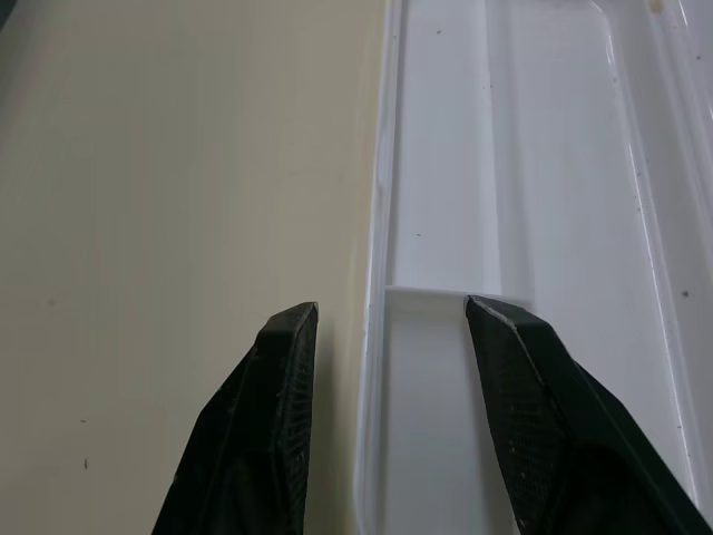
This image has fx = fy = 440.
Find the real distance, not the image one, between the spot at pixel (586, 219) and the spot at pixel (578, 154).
It's about 0.023 meters.
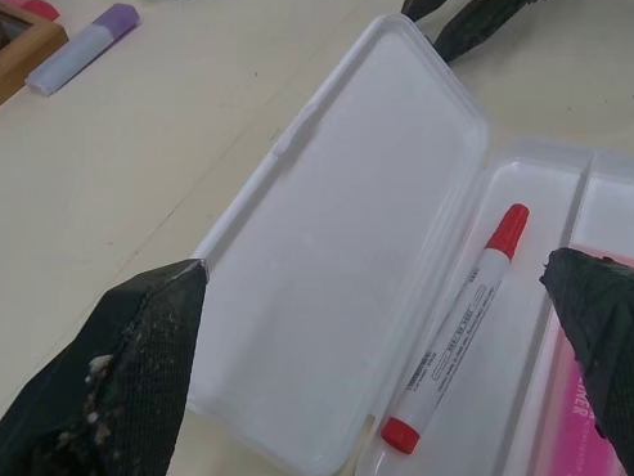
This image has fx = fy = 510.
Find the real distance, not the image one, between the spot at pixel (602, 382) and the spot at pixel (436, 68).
It's about 0.207 meters.
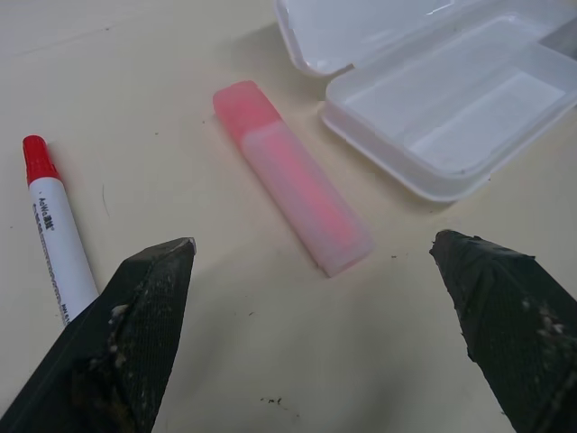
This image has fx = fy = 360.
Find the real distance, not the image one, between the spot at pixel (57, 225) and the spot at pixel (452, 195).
It's about 0.173 meters.
